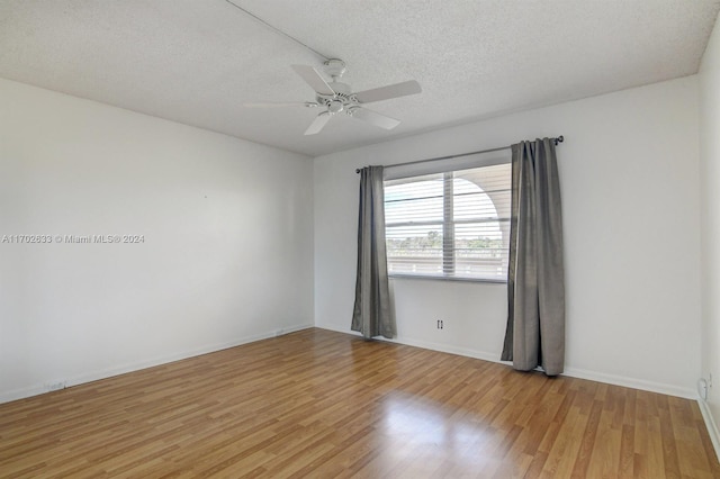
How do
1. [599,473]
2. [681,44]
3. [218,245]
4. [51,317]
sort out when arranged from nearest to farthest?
[599,473]
[681,44]
[51,317]
[218,245]

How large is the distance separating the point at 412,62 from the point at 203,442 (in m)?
3.12

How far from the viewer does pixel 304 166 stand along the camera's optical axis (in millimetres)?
5754

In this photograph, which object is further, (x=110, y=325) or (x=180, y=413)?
(x=110, y=325)

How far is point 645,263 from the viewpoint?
127 inches

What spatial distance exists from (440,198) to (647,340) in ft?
8.10

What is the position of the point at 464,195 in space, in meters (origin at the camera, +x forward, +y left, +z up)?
(4.32, -1.24, 0.53)

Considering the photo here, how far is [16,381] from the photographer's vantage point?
10.2 feet

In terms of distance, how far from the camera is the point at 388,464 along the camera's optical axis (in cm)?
217

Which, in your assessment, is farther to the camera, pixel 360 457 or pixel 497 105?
pixel 497 105

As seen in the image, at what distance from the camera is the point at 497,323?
13.2ft

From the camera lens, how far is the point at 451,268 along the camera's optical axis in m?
4.42

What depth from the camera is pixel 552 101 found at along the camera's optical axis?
362cm

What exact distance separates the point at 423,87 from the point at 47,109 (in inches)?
134

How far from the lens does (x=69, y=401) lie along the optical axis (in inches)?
120

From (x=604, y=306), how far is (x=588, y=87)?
2.03 metres

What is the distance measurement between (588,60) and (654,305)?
2161 millimetres

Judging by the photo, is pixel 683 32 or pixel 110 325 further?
pixel 110 325

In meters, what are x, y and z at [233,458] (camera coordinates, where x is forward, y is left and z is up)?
(2.25, 0.79, -1.36)

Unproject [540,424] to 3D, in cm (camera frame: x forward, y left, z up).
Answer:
(264, -132, -135)

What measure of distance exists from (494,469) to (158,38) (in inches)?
137

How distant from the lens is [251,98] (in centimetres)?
347

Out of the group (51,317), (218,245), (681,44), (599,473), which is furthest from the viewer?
(218,245)
